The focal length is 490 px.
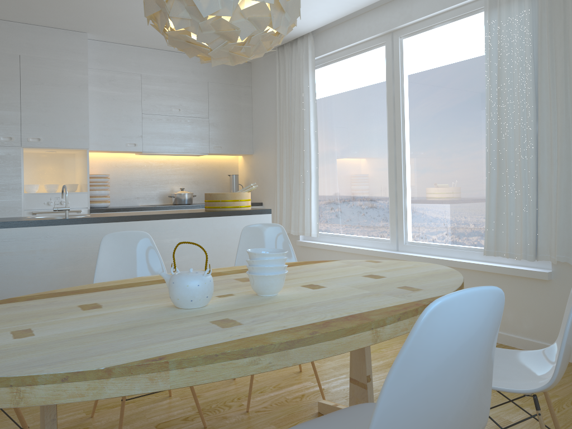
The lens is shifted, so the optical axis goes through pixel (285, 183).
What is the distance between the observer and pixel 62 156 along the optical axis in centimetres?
530

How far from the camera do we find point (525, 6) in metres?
3.19

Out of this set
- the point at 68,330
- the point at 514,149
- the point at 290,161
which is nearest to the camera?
the point at 68,330

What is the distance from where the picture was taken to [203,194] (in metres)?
6.22

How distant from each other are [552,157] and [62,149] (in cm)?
427

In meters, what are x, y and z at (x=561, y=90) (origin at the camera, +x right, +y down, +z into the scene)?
(1.68, -0.57, 3.00)

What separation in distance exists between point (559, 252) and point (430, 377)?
8.01 ft

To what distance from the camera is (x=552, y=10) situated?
10.0 ft

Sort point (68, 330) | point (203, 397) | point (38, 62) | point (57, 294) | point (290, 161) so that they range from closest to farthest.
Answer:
point (68, 330)
point (57, 294)
point (203, 397)
point (38, 62)
point (290, 161)

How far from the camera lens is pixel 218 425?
2.32 metres

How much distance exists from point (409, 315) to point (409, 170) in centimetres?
285

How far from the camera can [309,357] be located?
127cm

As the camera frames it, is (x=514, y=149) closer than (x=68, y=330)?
No

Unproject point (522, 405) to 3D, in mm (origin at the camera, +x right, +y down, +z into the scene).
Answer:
(1182, 1109, 2471)

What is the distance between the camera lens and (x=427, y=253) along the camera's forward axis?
404cm

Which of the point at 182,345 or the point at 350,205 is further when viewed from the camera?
the point at 350,205

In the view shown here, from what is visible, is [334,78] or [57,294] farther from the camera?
[334,78]

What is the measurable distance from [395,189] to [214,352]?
11.1 ft

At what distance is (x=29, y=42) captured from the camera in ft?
15.2

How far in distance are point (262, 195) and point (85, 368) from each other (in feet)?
16.3

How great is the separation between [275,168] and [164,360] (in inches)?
181

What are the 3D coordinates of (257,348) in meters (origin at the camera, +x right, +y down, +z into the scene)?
(-0.07, 0.40, 1.20)

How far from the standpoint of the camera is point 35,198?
15.2ft
